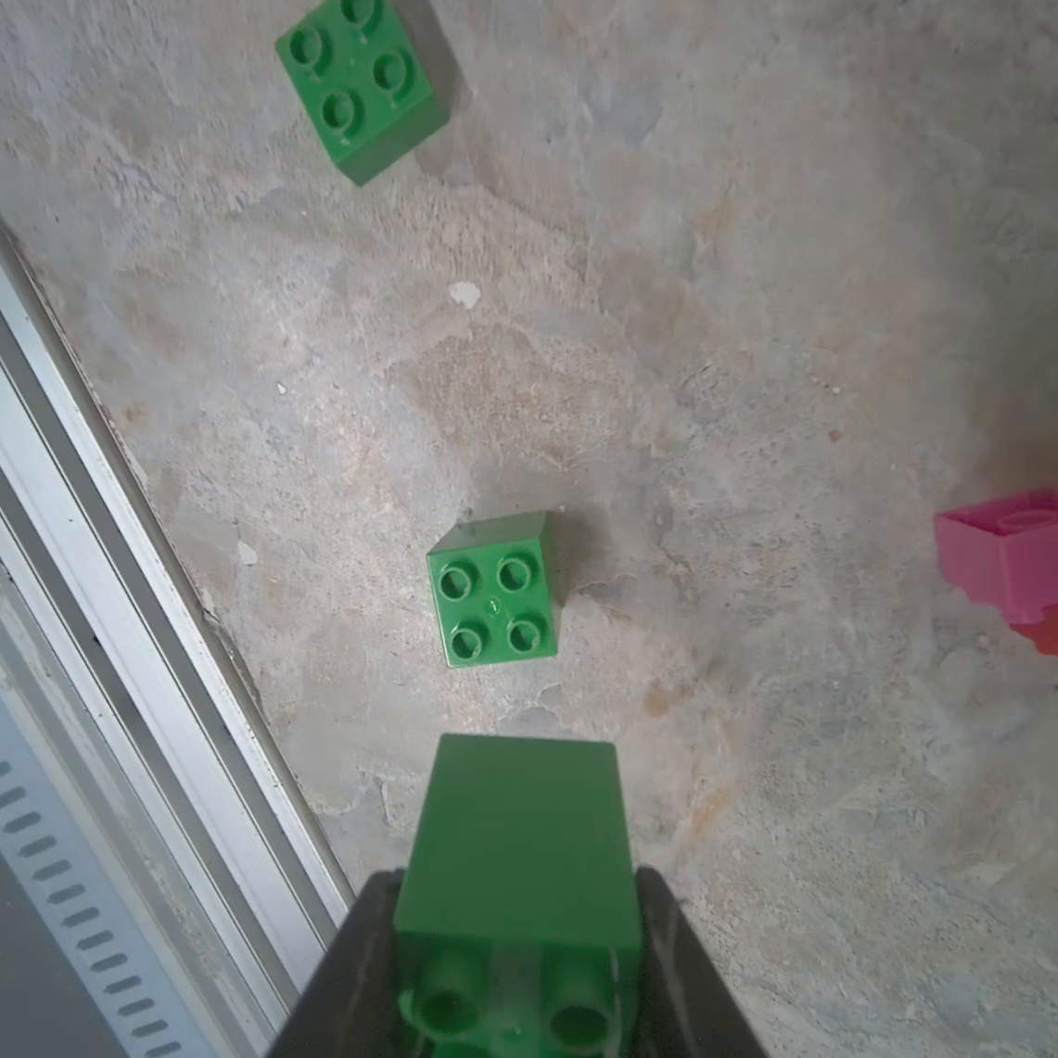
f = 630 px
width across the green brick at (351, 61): 3.3cm
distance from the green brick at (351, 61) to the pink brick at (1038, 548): 21.5cm
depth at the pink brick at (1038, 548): 15.9cm
